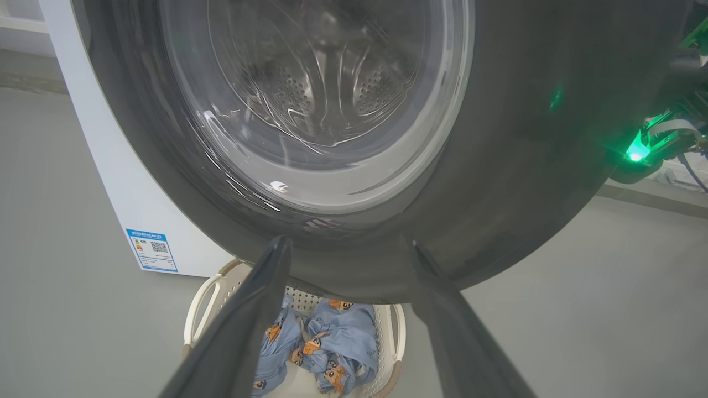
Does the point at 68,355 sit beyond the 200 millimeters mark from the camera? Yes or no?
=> Yes.
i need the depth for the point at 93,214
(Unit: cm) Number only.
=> 60.3
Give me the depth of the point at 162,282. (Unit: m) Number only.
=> 0.518
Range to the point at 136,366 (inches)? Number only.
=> 16.0
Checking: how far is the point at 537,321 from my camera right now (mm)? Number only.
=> 619
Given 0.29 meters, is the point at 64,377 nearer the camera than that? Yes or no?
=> No.
